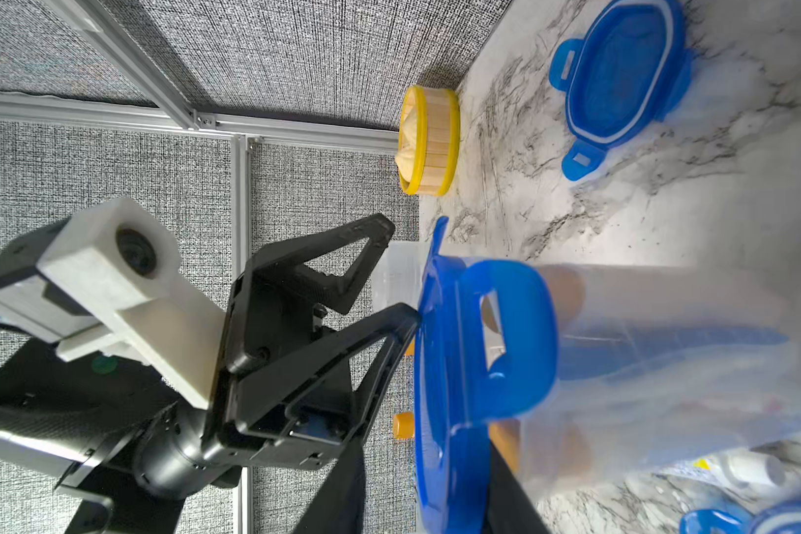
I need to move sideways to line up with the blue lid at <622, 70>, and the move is 12.7 centimeters to the right.
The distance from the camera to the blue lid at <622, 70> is 21.2 centimeters.
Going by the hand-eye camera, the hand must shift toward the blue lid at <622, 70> up.
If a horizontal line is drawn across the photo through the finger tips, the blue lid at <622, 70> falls above it.
